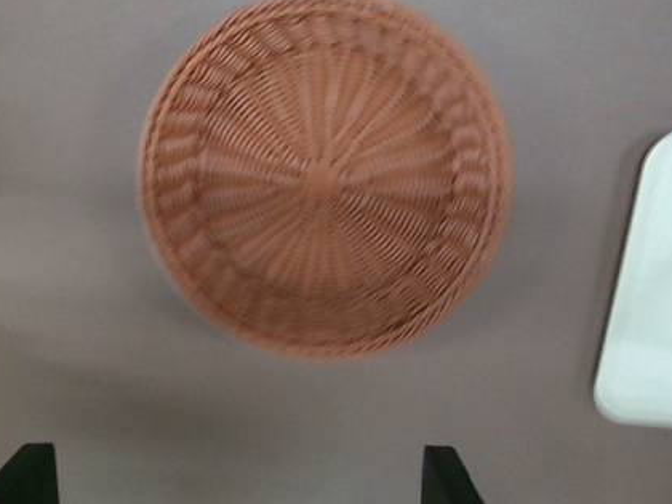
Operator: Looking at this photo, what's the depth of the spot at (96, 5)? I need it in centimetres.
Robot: The spot at (96, 5) has a depth from the camera of 50.5 cm.
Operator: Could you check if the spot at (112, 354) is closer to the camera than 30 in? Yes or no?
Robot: yes
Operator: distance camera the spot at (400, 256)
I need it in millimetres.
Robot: The spot at (400, 256) sits 546 mm from the camera.
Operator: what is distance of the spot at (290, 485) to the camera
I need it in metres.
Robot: The range from the camera to the spot at (290, 485) is 0.629 m.
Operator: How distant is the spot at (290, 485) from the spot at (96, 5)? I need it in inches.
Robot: The distance separating the spot at (96, 5) and the spot at (290, 485) is roughly 19.2 in.
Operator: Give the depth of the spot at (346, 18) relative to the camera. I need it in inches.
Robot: The distance between the lens and the spot at (346, 18) is 18.3 in.
